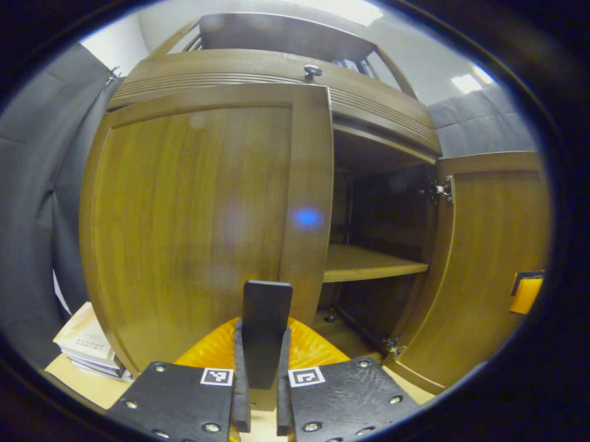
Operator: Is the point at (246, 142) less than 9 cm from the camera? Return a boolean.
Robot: False
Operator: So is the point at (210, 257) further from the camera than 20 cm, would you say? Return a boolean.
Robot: False
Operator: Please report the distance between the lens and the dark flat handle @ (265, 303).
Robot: Its depth is about 12.0 cm.
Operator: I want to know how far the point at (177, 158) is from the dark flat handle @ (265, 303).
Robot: Just about 16.0 cm.
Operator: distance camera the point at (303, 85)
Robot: About 15.0 cm.
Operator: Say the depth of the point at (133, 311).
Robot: I'd estimate 14.1 cm.
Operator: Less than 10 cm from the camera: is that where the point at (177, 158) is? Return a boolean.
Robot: False
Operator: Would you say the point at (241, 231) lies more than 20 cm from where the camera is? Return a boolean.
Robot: False
